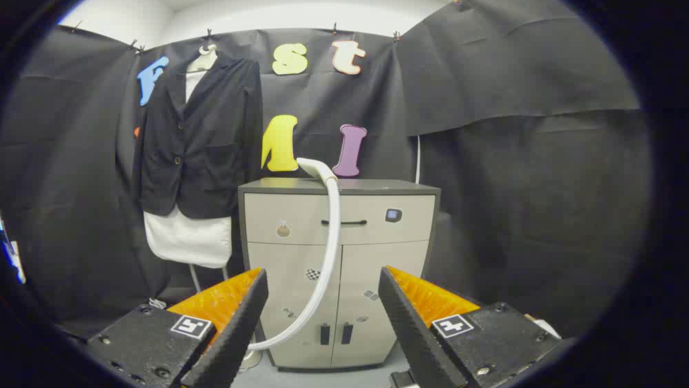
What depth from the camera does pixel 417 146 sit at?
1.110m

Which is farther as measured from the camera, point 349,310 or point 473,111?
point 473,111

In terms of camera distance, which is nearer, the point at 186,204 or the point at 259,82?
the point at 186,204

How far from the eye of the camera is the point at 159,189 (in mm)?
511

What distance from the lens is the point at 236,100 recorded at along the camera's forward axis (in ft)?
1.844

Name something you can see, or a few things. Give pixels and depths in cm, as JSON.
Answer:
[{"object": "white shirt", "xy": [189, 238], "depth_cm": 53.0}, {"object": "beige cabinet", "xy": [389, 256], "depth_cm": 61.0}, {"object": "dark blazer", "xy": [197, 142], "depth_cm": 53.7}]

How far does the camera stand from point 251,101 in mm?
588

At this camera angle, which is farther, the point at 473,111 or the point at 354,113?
the point at 354,113

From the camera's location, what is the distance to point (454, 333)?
66 mm

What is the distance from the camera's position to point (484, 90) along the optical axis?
0.636 m

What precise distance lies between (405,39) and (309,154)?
949mm

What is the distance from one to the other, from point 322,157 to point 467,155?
673 mm

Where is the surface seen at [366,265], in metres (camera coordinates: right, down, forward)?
(0.064, 0.230, 0.603)

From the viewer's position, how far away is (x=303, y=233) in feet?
1.800

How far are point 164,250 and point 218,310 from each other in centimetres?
67.0

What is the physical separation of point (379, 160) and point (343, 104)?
388 millimetres

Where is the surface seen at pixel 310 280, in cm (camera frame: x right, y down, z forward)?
(-8.8, 27.1, 57.4)

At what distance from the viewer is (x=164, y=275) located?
3.504 ft
